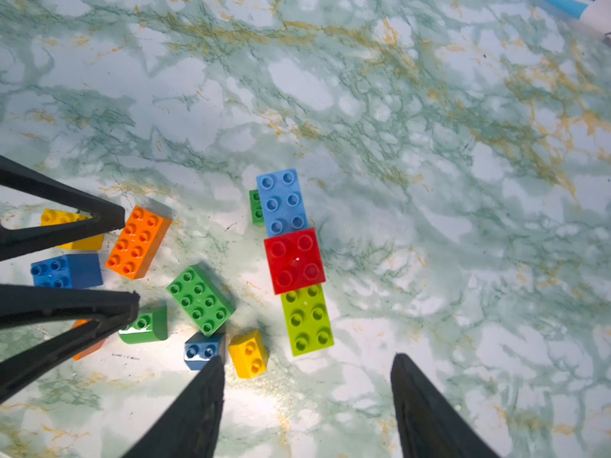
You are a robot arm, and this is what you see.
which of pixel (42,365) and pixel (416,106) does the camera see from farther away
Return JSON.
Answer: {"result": "pixel (416,106)"}
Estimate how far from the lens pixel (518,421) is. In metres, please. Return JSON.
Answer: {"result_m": 0.292}
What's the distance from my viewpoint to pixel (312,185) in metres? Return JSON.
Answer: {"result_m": 0.294}
